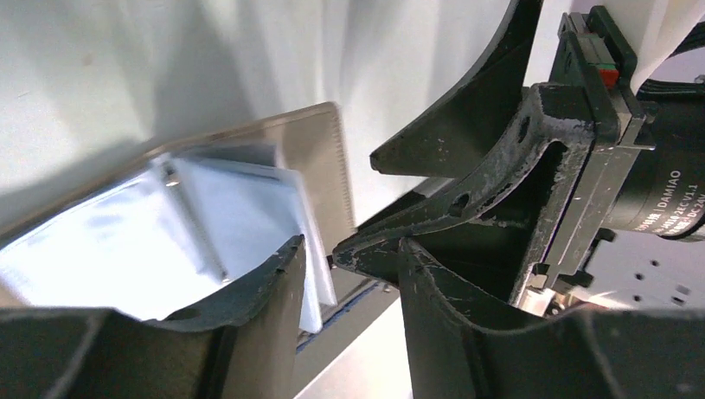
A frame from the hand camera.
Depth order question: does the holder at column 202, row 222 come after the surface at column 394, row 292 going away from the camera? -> no
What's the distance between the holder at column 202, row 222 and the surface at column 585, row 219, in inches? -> 6 inches
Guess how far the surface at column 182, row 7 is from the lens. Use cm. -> 14 centimeters
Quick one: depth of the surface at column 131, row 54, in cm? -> 14 centimeters
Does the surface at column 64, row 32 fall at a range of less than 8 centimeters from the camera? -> no
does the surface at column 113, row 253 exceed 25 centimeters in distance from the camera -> no
